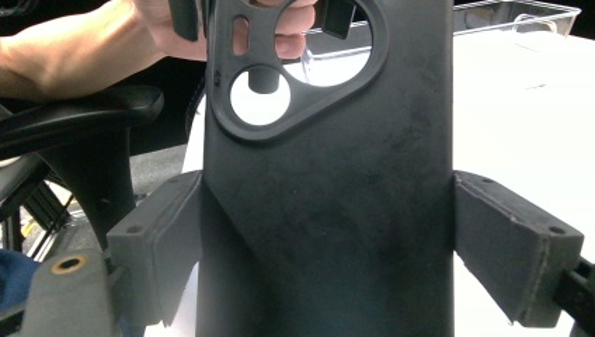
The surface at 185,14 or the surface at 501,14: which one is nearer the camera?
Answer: The surface at 185,14 is closer.
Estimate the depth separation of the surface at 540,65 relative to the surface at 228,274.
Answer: It's 22.3 cm farther away.
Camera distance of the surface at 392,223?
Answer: It's roughly 8.0 cm from the lens.
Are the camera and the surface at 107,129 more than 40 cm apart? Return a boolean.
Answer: False
